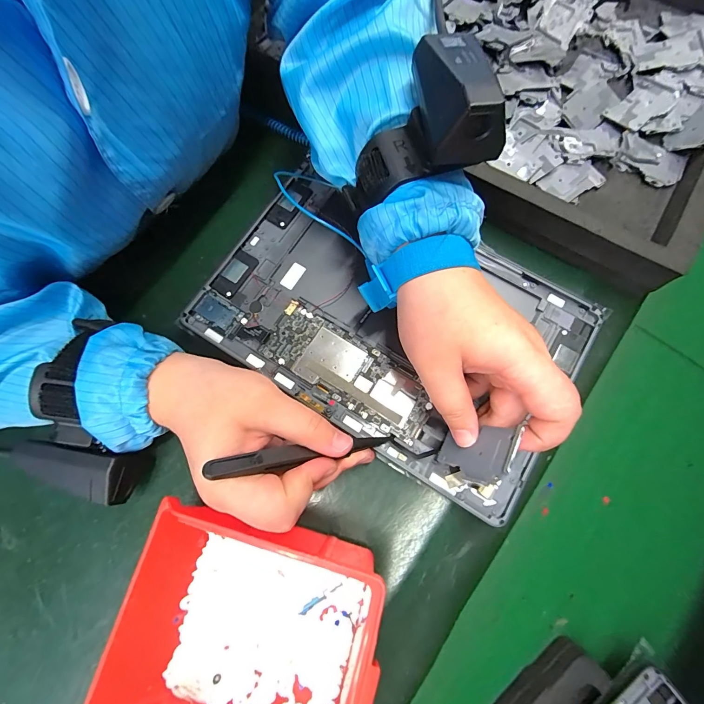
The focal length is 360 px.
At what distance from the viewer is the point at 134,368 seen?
0.20 m

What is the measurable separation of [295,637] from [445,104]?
0.30 m

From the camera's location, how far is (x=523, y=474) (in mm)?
224

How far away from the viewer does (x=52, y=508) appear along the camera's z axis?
0.24 metres

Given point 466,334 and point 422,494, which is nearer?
point 466,334

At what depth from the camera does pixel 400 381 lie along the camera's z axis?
0.24 metres

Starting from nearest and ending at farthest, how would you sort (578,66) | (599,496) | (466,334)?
(466,334) → (599,496) → (578,66)

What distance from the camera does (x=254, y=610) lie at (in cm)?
21.8

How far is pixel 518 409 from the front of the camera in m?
0.19

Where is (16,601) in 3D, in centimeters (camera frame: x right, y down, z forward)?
(-21.5, 16.0, 22.8)

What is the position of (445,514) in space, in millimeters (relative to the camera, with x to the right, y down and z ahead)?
(62, 108, 237)

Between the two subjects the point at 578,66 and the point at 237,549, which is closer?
the point at 237,549

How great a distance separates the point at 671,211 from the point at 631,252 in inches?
2.14

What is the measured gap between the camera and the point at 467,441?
7.93 inches

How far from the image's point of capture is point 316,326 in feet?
0.84

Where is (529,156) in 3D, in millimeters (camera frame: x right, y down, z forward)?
(135, -148, 271)

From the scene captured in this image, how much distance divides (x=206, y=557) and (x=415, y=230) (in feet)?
0.76

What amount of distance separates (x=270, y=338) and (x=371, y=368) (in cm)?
7.5

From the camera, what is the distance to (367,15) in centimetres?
20.6

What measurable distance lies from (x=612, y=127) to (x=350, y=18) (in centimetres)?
22.3

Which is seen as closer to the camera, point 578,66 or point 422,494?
point 422,494

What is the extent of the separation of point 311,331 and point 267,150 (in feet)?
0.56

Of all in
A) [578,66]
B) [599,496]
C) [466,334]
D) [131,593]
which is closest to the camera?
[466,334]
